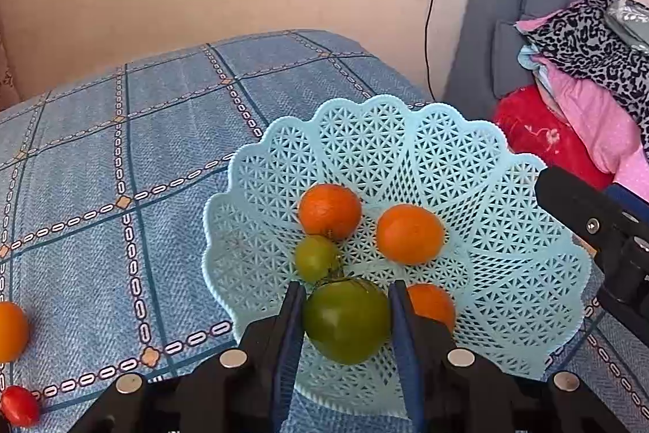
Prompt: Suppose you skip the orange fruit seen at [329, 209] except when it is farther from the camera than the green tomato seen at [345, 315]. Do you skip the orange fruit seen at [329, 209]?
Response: no

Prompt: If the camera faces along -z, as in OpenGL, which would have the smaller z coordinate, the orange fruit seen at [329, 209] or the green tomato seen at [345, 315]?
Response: the orange fruit

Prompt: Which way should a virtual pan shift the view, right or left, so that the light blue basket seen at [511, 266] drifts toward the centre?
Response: right

